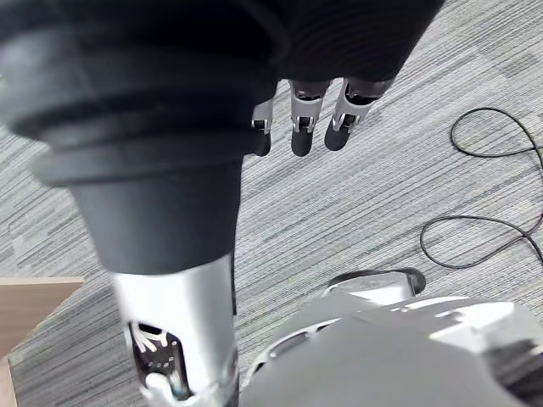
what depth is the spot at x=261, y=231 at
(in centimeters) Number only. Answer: 63.8
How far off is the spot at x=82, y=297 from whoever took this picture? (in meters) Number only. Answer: 0.750
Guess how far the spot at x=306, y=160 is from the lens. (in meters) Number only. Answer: 0.646
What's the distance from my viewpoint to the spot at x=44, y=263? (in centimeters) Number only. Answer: 81.2
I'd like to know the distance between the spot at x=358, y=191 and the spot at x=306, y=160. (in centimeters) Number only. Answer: 14.8
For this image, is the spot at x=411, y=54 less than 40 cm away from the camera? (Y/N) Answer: N
